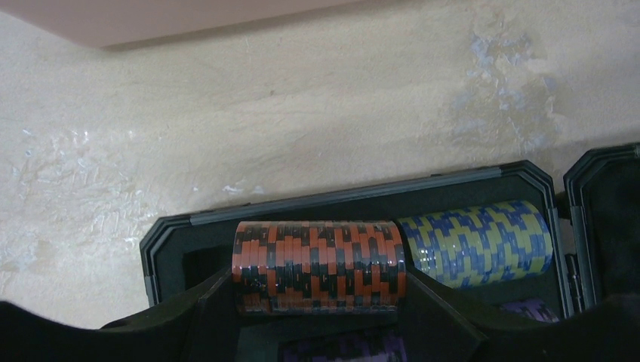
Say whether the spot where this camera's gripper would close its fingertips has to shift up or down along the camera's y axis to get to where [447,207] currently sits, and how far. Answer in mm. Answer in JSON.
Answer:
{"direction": "up", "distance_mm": 25}

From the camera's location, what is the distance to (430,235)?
0.491 feet

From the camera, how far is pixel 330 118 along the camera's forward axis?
0.700 feet

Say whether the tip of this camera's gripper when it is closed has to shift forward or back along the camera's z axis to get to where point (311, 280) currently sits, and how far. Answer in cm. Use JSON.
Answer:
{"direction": "back", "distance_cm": 2.4}

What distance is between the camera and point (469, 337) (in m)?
0.069

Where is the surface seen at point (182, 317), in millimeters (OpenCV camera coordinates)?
(-34, 31, 76)

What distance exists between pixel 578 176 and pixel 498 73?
0.093m

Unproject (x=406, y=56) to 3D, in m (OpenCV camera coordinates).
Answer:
(0.053, -0.085, 0.216)

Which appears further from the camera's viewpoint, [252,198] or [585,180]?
[252,198]

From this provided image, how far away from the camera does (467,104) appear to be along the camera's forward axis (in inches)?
8.57

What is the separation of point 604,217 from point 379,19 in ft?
0.565

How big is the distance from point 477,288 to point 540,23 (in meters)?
0.186

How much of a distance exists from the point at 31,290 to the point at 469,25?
13.02 inches

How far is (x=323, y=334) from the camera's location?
0.159 m

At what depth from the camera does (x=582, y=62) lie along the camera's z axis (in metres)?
0.222

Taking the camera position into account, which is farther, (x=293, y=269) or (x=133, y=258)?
(x=133, y=258)

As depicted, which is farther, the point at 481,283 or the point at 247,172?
the point at 247,172

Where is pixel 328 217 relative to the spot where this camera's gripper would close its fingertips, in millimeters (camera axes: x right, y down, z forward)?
(4, -20, 15)

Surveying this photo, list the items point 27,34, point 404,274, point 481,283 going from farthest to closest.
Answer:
point 27,34 > point 481,283 > point 404,274

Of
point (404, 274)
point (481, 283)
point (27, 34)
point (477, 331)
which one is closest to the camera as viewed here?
point (477, 331)

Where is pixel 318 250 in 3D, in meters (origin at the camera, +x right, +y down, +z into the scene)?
(-0.003, 0.025, 0.126)

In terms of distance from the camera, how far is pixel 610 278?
0.545 feet

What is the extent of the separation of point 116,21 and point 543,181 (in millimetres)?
236

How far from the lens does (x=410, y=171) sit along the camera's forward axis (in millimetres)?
215

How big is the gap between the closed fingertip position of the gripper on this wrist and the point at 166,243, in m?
0.076

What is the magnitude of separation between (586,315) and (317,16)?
217mm

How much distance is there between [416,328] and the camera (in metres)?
0.108
